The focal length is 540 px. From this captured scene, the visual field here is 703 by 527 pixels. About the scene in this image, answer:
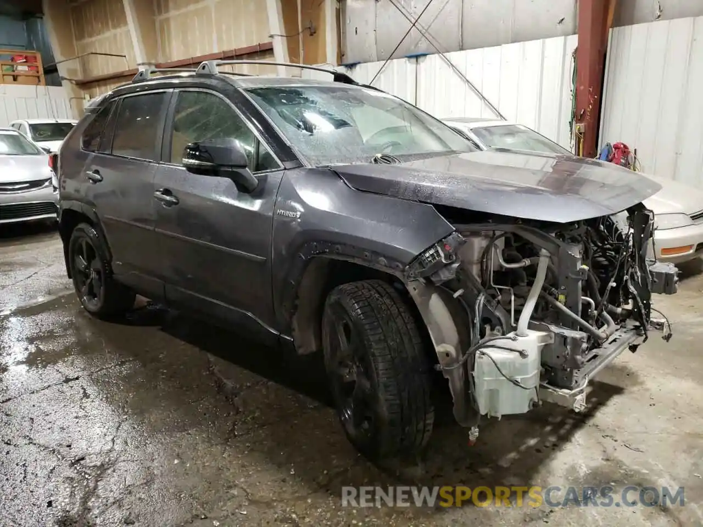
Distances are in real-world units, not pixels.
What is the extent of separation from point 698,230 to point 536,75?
3.58 metres

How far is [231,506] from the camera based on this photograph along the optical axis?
220 centimetres

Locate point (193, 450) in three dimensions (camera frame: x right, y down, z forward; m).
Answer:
(-0.75, 0.89, 2.57)

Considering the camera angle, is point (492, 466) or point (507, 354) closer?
point (507, 354)

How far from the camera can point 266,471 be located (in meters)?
2.41

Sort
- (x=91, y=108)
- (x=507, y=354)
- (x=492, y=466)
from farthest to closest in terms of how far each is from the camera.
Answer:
1. (x=91, y=108)
2. (x=492, y=466)
3. (x=507, y=354)

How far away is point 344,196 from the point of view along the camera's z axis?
7.61ft

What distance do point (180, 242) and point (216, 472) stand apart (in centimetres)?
129

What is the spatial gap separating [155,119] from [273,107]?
96 centimetres

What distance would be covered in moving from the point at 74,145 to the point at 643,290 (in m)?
3.90

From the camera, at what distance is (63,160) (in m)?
4.12

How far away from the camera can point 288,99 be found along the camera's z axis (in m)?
2.96

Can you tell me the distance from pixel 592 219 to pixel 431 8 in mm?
7074

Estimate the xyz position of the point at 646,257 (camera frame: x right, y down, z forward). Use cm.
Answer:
(154, -3, 284)

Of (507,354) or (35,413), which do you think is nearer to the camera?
(507,354)

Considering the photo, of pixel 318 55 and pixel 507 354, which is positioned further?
pixel 318 55

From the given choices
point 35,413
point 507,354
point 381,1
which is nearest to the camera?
point 507,354

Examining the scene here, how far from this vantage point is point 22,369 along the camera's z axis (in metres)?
3.54

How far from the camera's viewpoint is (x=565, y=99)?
7.30 m

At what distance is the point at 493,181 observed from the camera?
85.9 inches

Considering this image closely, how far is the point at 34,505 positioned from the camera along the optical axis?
2234 millimetres

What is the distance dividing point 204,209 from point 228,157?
1.66 feet

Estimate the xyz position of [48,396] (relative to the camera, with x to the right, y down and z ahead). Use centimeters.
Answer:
(-177, 78, 316)
